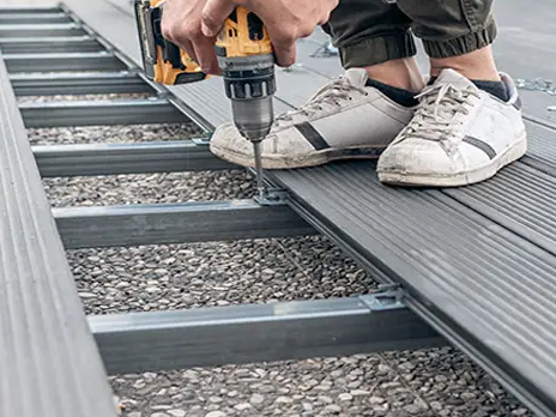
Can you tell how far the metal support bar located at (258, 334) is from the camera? Approximately 43.4 inches.
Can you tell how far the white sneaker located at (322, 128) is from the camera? Approximately 60.1 inches.
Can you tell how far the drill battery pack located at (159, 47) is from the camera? Approximately 58.1 inches.
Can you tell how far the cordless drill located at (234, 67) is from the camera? Approximately 52.1 inches.
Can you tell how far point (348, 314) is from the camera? Approximately 43.7 inches.
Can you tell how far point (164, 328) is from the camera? Approximately 42.5 inches.
